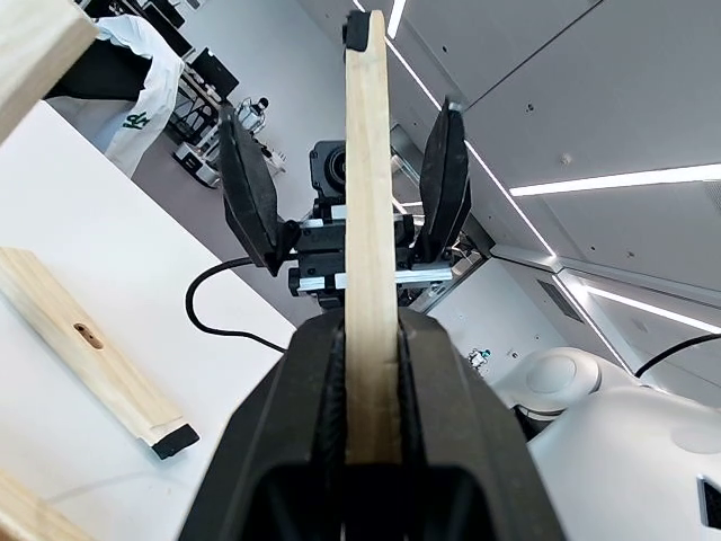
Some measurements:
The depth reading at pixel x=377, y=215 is 3.4 inches.
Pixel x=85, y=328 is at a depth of 12.4 inches.
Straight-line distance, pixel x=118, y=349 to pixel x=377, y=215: 13.8 inches.
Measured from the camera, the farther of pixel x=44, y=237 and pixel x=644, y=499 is pixel x=44, y=237.
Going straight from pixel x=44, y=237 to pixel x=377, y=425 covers 18.6 inches.
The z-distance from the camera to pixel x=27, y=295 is 11.7 inches.
